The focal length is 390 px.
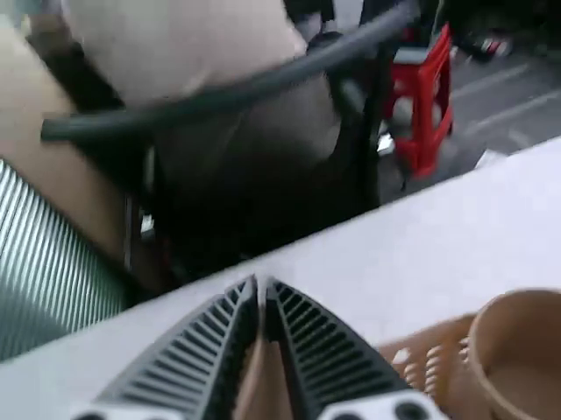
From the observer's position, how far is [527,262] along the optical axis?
385 mm

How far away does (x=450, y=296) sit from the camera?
0.385m

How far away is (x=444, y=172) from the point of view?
1473 millimetres

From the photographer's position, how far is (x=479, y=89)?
1.673 m

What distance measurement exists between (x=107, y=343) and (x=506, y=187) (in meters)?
0.481

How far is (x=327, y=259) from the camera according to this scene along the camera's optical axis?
0.442 metres

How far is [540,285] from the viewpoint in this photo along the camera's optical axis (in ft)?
1.212

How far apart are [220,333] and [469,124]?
169.7cm

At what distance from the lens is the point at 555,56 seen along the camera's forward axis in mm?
1695

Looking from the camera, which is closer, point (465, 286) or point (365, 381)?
point (365, 381)

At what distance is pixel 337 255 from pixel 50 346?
359 mm

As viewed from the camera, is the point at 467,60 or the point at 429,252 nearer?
the point at 429,252

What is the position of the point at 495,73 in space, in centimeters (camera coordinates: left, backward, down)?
(-91.9, -170.3, -59.3)

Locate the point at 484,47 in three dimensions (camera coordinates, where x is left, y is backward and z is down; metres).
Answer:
(-0.926, -1.811, -0.751)

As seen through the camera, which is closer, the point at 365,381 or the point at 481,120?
the point at 365,381

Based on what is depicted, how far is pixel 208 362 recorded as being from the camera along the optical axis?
9.3cm

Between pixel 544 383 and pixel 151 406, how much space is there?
13.56 inches

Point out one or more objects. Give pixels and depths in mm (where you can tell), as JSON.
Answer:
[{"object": "basket", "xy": [429, 372]}, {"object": "paper cup", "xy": [522, 359], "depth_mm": 318}]
